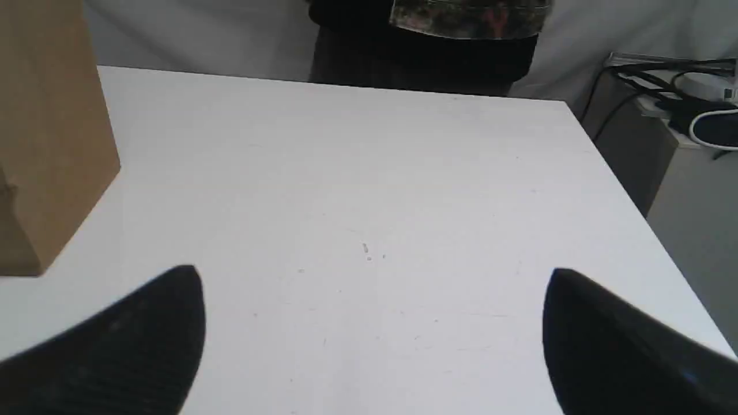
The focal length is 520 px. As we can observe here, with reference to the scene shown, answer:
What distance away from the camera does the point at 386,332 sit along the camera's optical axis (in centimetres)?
35.0

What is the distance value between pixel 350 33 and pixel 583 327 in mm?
786

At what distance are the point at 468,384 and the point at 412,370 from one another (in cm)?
3.5

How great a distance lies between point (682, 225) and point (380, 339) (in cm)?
100.3

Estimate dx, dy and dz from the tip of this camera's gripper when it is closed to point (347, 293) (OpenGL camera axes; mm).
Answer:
(-19, -54, -256)

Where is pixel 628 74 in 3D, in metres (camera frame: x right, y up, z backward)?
(0.643, 0.262, -1.340)

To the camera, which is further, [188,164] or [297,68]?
[297,68]

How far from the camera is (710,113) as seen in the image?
1067 millimetres

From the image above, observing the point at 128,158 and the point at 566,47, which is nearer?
the point at 128,158

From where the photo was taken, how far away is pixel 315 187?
1.599 feet

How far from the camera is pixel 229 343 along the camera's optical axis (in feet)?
1.08

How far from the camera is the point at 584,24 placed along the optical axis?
53.67 inches

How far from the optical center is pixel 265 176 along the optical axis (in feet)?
1.62

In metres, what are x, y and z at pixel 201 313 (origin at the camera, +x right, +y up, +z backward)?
(-0.039, -0.031, -0.119)

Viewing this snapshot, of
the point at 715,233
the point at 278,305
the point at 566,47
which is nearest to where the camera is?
the point at 278,305

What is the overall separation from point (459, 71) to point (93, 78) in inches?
21.69

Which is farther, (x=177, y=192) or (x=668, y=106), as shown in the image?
(x=668, y=106)

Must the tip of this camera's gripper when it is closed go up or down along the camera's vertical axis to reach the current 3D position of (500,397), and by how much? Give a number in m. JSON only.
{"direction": "down", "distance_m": 0.102}

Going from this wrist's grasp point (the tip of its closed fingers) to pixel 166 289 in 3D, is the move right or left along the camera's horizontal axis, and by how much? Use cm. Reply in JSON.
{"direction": "left", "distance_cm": 4.0}

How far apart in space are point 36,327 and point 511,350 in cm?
30.0

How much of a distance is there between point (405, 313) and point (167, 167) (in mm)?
270

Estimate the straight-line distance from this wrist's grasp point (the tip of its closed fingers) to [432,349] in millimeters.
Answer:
238

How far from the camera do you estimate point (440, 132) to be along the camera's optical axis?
60.7cm

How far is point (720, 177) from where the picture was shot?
3.451 ft

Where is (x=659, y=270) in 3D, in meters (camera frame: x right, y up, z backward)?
(0.233, -0.076, -0.432)

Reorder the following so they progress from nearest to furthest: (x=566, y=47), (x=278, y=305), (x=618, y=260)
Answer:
(x=278, y=305), (x=618, y=260), (x=566, y=47)

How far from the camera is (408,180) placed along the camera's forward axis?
0.51 metres
